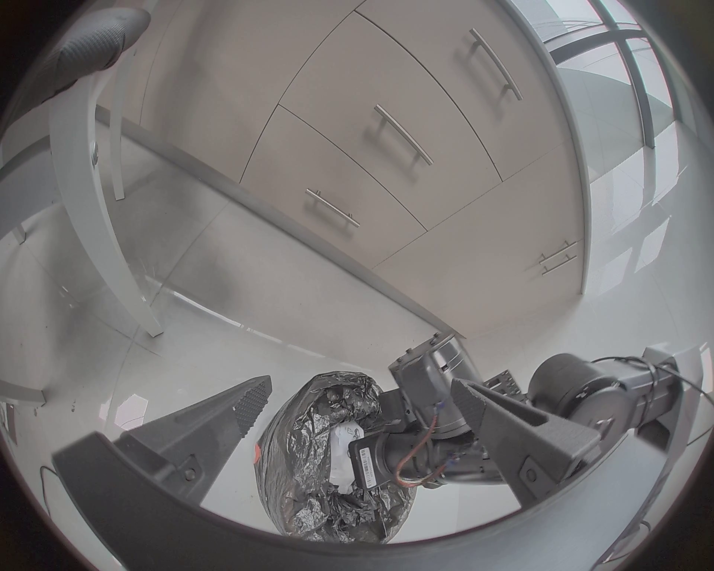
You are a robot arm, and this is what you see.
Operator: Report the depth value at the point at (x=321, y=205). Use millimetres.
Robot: about 460 millimetres
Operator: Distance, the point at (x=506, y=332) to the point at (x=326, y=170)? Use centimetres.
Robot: about 108.4 centimetres
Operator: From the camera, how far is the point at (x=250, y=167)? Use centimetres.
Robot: about 39.0 centimetres
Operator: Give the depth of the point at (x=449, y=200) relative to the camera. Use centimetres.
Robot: about 41.8 centimetres
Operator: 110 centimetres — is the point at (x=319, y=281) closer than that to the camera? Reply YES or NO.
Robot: YES
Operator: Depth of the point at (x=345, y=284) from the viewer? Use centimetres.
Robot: about 69.5 centimetres
